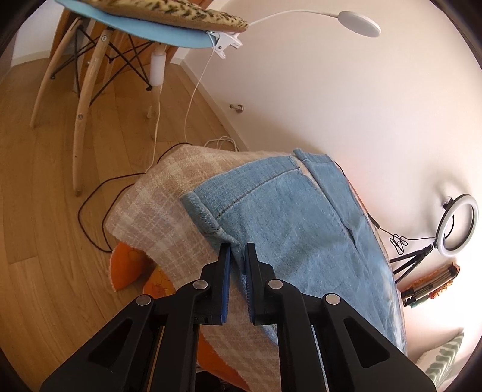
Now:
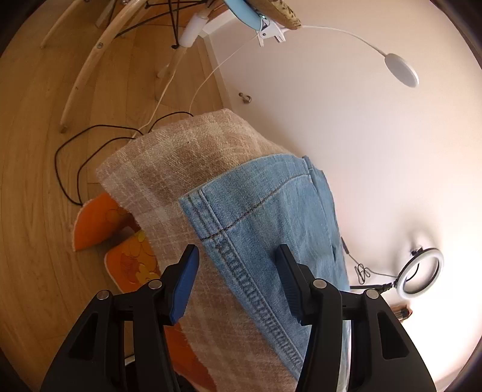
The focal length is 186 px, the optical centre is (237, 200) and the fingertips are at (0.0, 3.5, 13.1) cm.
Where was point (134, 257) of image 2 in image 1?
[159, 285]
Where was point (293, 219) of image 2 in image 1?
[270, 221]
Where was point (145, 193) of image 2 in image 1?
[144, 233]
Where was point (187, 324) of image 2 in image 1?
[207, 332]
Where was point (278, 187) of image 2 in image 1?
[241, 197]
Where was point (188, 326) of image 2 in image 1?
[208, 333]
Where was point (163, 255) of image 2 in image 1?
[174, 278]
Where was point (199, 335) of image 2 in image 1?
[218, 340]
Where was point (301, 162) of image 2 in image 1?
[285, 159]
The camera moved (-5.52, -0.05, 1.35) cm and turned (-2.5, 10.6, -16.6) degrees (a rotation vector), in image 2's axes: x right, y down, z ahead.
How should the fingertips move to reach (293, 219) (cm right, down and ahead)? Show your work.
In image 1: (270, 221)
Lens distortion: small
Without the rotation = (270, 221) rotated by (2.5, -10.6, 16.6) degrees = (230, 216)
Parallax in x = 230 − 293 = -63 px
Pixels from centre = 230 − 237 = -7 px
Depth = (focal length × move right − pixels from centre × move ahead) ÷ parallax = (186 × (-5.52) − (-7) × 1.35) ÷ (-63) = (-1026.72 − (-9.45)) ÷ (-63) = -1017.27 ÷ (-63) = 16.1 cm
Right of the camera ≈ 5.0 cm
Down from the camera ≈ 1.8 cm
Offset = (right, down, depth) − fingertips = (5.0, 1.8, 16.1) − (0.0, 3.5, 13.1) = (5.0, -1.7, 3.0) cm
Between the fingers? no
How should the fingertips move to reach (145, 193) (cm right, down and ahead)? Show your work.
In image 1: (144, 233)
Lens distortion: too large to triangulate
Depth by eye ≈ 13.8 cm
Right of the camera ≈ -7.5 cm
Down from the camera ≈ -0.5 cm
Offset = (right, down, depth) − fingertips = (-7.5, -0.5, 13.8) − (0.0, 3.5, 13.1) = (-7.5, -4.0, 0.7) cm
Between the fingers? no
